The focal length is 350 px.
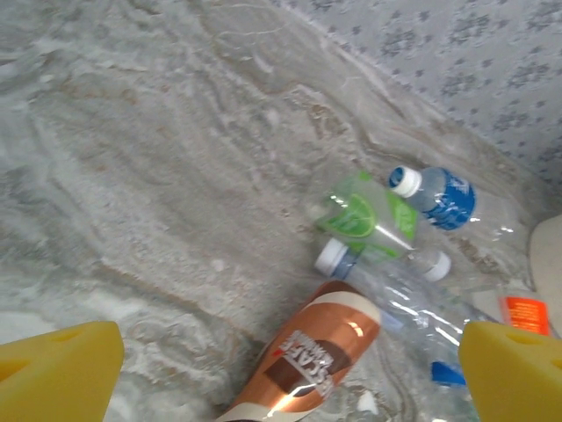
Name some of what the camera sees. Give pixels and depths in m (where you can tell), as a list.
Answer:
- clear ridged bottle (394, 285)
- copper-brown bottle (312, 351): 0.234 m
- blue-labelled bottle (443, 198): 0.361 m
- crumpled green-labelled bottle (365, 215): 0.301 m

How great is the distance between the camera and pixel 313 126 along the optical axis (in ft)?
1.27

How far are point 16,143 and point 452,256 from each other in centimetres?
44.7

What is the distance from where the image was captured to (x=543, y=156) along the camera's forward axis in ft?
1.93

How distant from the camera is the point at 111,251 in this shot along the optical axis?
0.25 meters

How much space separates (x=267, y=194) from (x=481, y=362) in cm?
26.0

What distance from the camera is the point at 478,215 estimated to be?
384 millimetres

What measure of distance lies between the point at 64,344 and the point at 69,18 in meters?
0.33

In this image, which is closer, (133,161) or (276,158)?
(133,161)

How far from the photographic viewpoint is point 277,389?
0.22 meters

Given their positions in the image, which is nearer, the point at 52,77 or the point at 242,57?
the point at 52,77

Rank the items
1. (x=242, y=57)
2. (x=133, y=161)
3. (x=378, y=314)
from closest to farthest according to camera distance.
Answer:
1. (x=378, y=314)
2. (x=133, y=161)
3. (x=242, y=57)

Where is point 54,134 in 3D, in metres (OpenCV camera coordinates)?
(-0.177, -0.059, 0.261)

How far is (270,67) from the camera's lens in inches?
15.40

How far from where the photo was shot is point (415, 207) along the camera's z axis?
14.93 inches

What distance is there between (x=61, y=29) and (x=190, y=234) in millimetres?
210

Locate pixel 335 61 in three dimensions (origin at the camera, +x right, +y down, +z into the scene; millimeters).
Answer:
(66, -197, 449)

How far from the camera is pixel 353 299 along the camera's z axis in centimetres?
25.7
